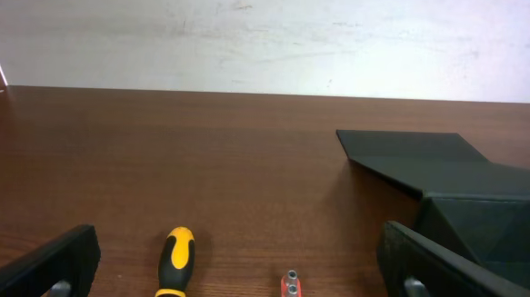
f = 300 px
the yellow-and-black screwdriver at (x=177, y=256) from gripper fingertips	176mm
